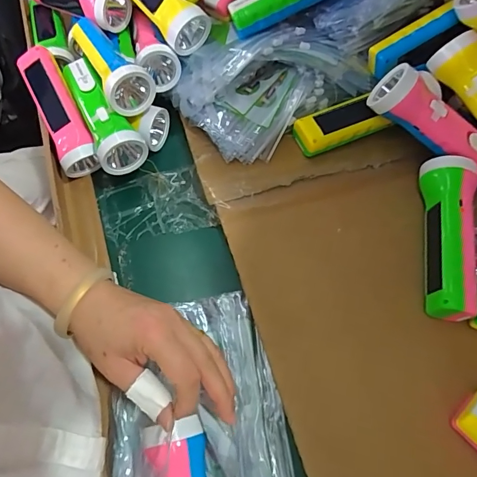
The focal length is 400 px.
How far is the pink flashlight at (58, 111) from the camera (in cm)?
49.1
